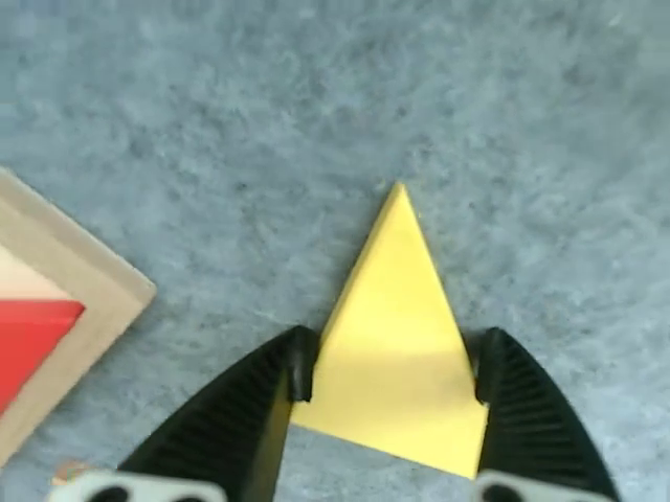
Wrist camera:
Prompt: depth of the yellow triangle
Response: 105 mm

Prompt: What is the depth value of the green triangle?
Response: I'd need a view that shows the green triangle, and this one doesn't.

